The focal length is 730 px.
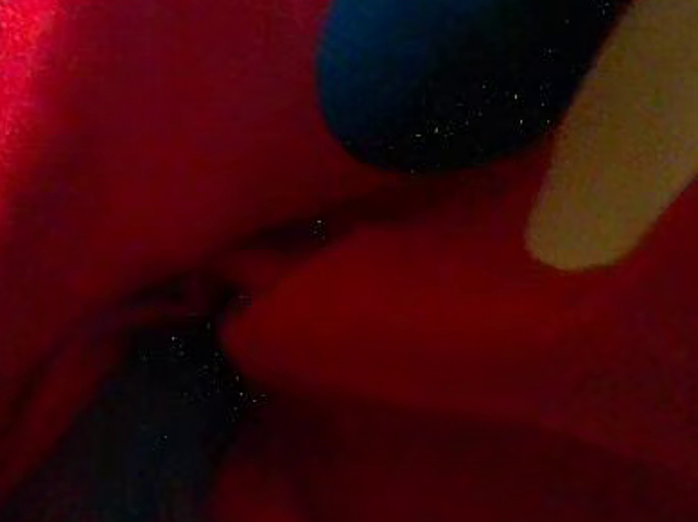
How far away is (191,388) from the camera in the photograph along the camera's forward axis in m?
0.077

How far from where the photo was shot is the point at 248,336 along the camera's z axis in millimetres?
79

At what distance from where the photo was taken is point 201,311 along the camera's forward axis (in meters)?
0.082

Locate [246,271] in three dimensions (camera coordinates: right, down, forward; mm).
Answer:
(-11, 1, 80)

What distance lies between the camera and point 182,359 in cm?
7.9

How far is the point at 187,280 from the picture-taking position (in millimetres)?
82

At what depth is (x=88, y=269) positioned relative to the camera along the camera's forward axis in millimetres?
74

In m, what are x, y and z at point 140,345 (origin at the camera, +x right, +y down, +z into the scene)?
(-0.023, 0.009, 0.079)

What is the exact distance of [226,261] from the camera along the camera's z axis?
0.081m

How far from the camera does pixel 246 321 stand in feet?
0.259

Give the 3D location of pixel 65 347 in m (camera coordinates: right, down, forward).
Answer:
(-0.031, 0.009, 0.077)

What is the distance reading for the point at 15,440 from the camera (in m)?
0.071
